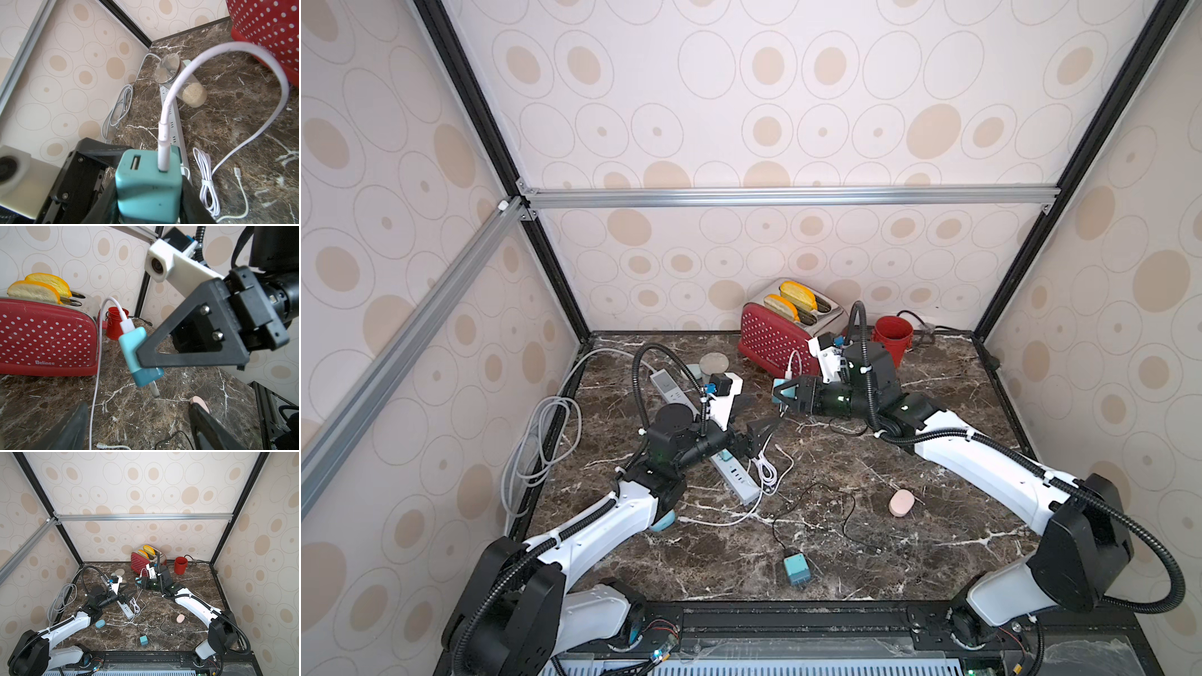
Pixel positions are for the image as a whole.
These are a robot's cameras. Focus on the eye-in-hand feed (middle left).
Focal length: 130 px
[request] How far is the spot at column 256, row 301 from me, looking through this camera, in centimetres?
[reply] ~10 centimetres.
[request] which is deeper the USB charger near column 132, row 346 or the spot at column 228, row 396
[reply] The spot at column 228, row 396.
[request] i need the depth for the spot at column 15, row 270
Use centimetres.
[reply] ~33 centimetres.
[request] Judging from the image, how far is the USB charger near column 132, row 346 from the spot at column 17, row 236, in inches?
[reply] ~18 inches.
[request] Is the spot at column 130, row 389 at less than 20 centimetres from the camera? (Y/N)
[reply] N.
